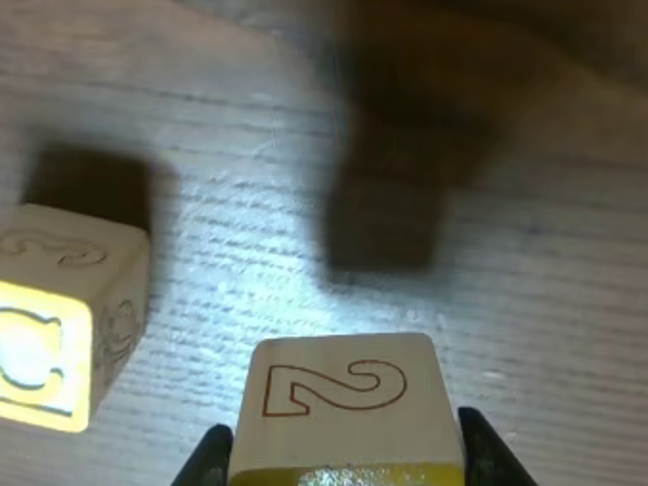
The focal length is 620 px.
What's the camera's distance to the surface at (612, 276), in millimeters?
125 millimeters
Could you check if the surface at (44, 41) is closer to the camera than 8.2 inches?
yes
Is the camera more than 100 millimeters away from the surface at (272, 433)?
no
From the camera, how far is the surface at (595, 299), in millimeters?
128 millimeters
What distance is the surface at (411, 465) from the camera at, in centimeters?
7.7 centimeters
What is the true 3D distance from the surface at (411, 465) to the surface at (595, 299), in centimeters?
7.0 centimeters
